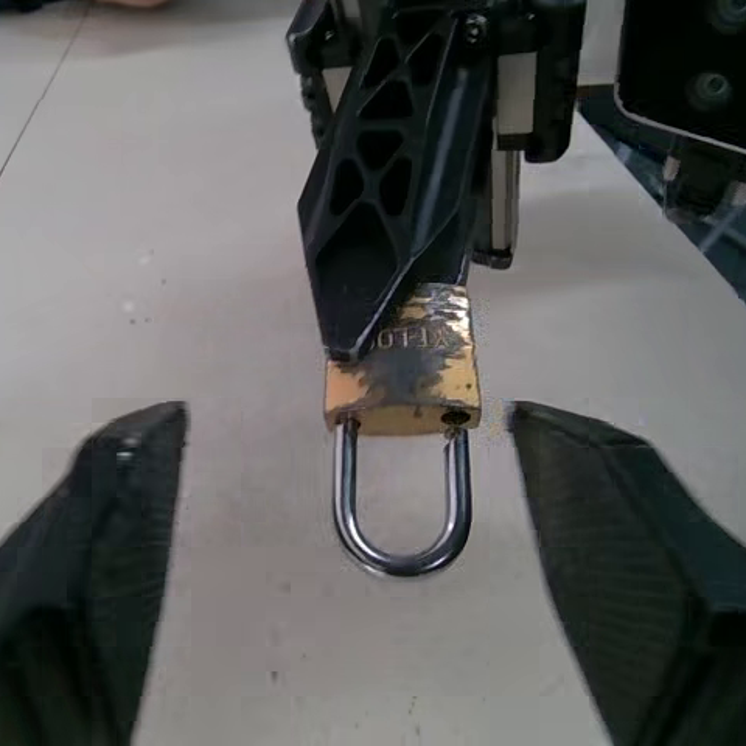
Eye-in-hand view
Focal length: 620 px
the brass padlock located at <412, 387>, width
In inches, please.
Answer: 0.8 in.
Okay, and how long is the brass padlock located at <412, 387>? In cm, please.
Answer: 4.2 cm.
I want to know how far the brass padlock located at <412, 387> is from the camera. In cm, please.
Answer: 9.3 cm.
